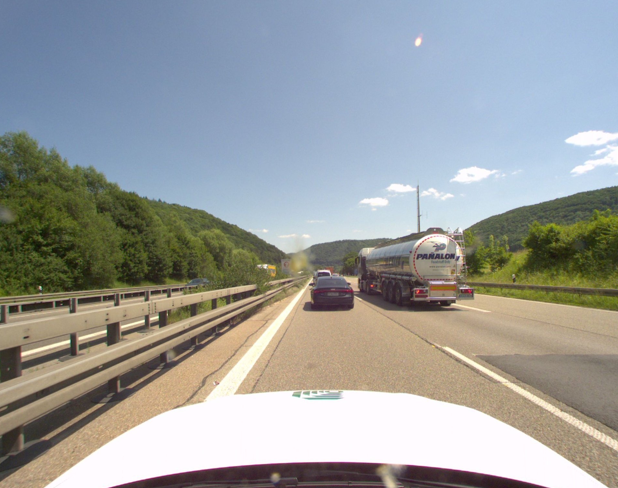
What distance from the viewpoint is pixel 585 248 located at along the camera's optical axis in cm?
1999

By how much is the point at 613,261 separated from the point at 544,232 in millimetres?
7225

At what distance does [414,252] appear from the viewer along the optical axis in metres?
12.6

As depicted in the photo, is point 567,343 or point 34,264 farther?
point 34,264

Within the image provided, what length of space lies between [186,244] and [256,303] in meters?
53.9

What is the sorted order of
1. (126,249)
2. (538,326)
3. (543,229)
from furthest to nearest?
(126,249) > (543,229) > (538,326)

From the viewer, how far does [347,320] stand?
397 inches

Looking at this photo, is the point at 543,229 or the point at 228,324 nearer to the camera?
the point at 228,324

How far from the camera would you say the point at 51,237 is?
2854 centimetres

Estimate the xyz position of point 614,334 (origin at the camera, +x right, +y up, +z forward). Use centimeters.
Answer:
(721, -212, 715)

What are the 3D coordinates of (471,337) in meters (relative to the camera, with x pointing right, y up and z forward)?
(3.79, -2.17, 7.12)

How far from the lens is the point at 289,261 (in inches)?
1617

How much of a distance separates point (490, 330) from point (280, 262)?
34156mm

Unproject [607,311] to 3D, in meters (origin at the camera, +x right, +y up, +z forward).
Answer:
(10.91, -2.47, 11.14)

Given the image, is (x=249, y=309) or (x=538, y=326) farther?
(x=249, y=309)

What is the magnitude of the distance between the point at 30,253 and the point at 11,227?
8.26ft

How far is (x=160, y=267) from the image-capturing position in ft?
153

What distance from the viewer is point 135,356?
3.77 m

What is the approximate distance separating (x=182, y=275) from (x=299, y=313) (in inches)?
1950

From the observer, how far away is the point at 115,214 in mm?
41404

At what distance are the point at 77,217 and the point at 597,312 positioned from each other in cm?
3938

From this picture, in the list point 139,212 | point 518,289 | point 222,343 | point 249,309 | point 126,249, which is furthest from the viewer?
point 139,212

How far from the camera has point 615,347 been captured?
596 centimetres
